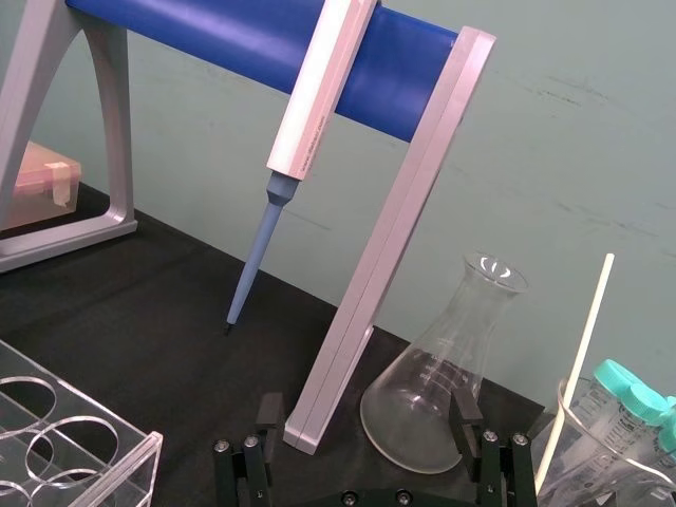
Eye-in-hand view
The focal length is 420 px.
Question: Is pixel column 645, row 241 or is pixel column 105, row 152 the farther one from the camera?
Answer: pixel column 105, row 152

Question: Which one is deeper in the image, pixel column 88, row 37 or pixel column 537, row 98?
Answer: pixel column 537, row 98

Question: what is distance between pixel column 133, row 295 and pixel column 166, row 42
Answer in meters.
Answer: 0.203 metres

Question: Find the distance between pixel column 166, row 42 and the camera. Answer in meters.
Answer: 0.269 metres

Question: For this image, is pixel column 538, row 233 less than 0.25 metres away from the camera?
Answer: no

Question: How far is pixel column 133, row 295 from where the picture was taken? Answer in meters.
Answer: 0.355 metres

